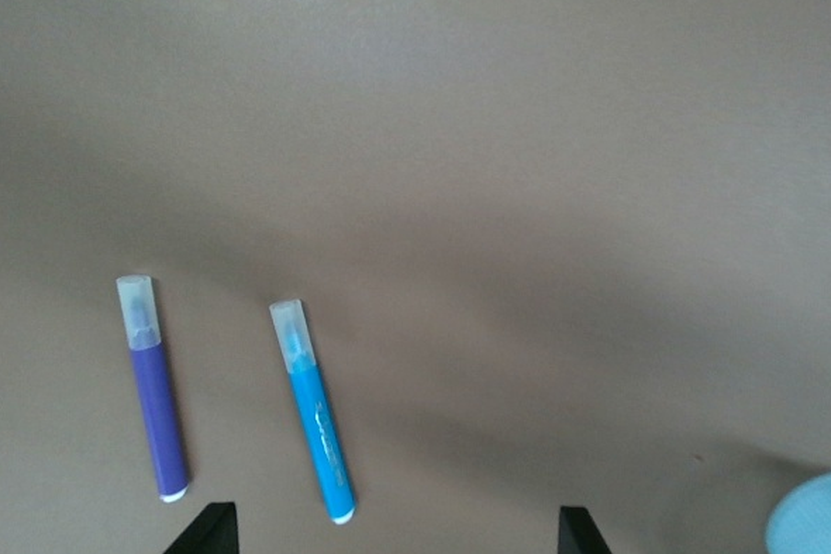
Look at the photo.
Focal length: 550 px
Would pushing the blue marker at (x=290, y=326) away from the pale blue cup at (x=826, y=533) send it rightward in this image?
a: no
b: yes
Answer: a: no
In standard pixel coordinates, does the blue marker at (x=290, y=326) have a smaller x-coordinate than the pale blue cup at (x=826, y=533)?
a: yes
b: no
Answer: a: yes
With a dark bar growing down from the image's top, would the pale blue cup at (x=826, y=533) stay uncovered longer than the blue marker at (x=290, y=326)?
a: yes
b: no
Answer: a: yes
